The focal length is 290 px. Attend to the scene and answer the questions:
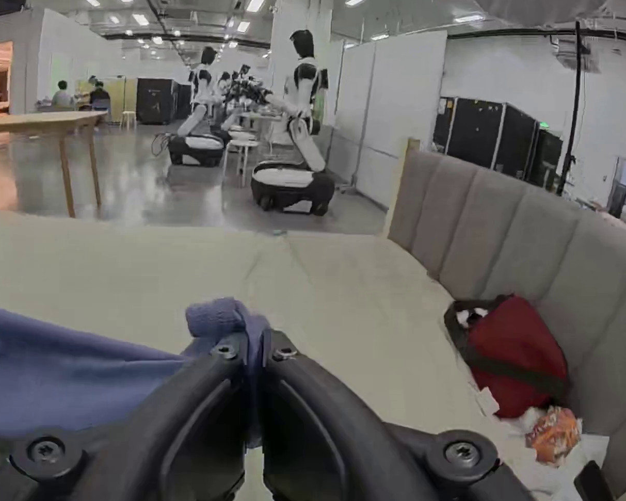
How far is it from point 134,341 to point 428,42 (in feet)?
9.338

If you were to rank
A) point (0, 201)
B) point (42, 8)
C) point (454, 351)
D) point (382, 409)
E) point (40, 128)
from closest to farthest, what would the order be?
point (382, 409) → point (454, 351) → point (40, 128) → point (0, 201) → point (42, 8)

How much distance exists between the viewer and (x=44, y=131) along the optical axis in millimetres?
1064

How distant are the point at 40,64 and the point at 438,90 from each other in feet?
23.685

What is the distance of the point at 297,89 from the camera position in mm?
2005

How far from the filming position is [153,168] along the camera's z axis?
3.085 m

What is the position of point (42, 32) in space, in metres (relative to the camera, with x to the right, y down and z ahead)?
(-5.414, -4.407, 2.955)

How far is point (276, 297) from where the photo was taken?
2.159 feet

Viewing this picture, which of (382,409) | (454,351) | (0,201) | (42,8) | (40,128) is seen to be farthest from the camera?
(42,8)

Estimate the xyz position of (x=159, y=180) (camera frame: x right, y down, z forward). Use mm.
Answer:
(-1616, -718, 2729)

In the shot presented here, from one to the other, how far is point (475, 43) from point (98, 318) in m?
8.482

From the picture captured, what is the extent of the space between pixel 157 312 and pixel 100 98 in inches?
245.53

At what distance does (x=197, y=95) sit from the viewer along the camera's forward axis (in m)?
2.947

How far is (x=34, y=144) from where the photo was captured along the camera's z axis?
11.673 ft

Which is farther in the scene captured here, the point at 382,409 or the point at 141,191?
the point at 141,191

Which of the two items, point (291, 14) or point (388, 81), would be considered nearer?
point (388, 81)

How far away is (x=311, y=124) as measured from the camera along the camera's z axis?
7.541 feet

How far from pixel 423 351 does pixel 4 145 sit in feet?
23.205

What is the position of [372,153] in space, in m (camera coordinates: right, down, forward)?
(0.655, -1.004, 2.974)

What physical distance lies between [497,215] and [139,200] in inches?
98.88

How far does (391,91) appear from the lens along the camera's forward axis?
2561mm

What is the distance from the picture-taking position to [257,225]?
2.140m

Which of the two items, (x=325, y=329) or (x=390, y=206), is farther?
(x=390, y=206)
